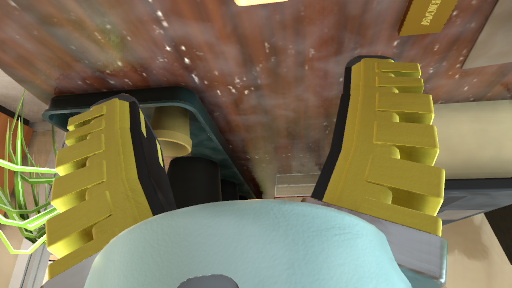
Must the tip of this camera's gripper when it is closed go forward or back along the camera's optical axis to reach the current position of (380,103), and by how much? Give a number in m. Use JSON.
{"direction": "back", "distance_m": 0.033}

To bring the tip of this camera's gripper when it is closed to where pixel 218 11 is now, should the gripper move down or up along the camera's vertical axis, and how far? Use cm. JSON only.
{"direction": "up", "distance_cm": 11.8}

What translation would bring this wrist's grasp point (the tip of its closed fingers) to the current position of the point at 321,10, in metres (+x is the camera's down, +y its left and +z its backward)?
(-0.118, -0.068, -0.162)

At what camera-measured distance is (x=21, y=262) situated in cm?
172.9

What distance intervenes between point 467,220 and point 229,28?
1680 mm

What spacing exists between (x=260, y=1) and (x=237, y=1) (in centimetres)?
1.8

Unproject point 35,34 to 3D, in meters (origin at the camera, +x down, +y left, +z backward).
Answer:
(-0.118, 0.237, -0.314)

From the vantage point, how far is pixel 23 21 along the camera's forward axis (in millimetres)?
297

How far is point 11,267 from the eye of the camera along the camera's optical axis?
1.74 m

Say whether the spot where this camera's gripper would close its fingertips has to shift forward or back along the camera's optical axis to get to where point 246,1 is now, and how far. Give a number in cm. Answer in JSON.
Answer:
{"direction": "forward", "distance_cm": 10.6}

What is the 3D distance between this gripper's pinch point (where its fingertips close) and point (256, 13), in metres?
0.20

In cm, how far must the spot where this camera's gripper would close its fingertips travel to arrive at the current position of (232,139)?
44.7

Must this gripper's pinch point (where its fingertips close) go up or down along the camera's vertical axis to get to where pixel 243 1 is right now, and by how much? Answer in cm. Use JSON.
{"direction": "up", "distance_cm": 9.9}

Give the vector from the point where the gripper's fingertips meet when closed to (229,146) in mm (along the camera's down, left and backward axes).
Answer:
(15, 49, -478)

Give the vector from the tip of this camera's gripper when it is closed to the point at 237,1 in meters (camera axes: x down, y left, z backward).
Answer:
(-0.099, 0.010, -0.107)

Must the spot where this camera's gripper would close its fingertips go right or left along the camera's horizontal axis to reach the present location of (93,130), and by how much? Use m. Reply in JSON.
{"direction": "left", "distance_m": 0.050}

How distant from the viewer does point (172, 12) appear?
0.933ft

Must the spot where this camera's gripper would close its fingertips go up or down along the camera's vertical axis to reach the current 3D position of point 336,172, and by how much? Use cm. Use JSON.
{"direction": "down", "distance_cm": 1.7}

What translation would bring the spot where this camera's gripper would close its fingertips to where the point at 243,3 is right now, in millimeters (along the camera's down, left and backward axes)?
(-98, 5, -108)
